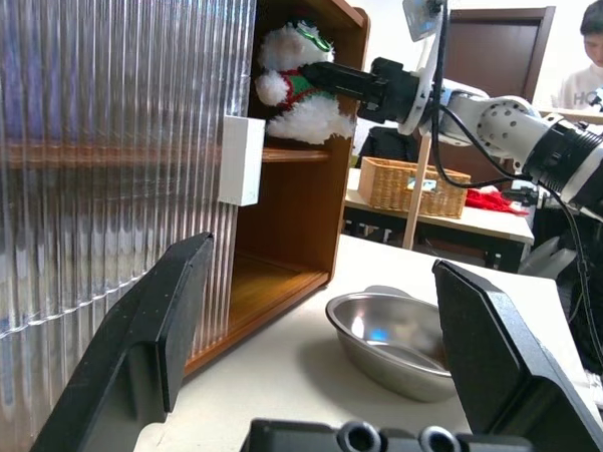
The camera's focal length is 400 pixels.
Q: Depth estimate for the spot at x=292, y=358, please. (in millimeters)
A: 355
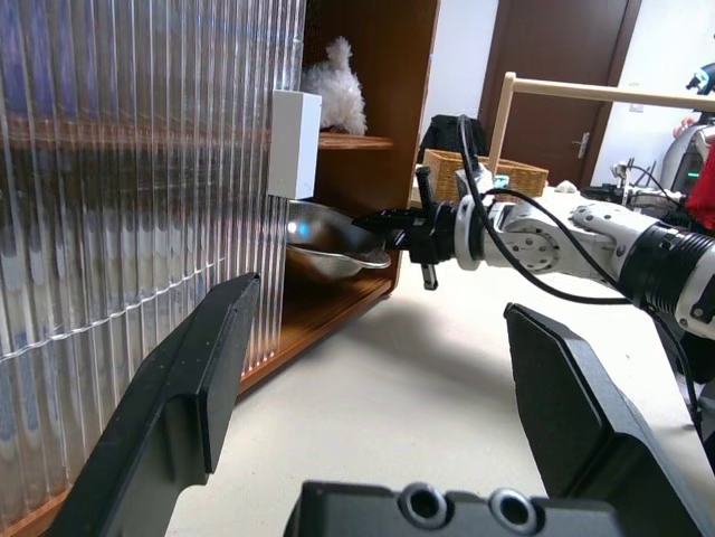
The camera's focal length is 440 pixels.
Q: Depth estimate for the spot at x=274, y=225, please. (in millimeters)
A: 278
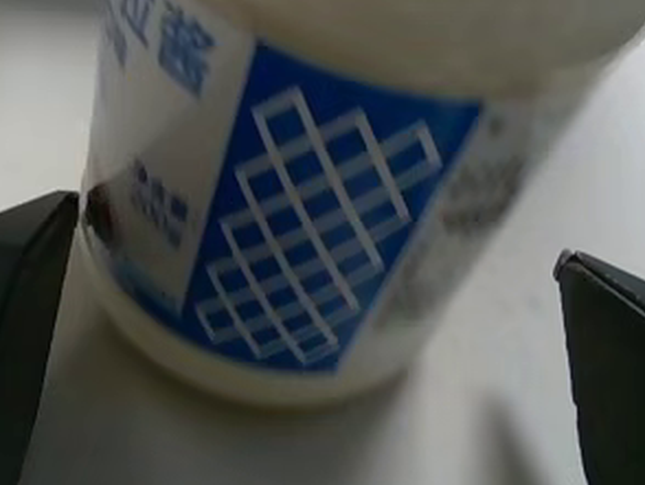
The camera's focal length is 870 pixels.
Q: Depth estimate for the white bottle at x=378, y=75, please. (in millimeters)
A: 75
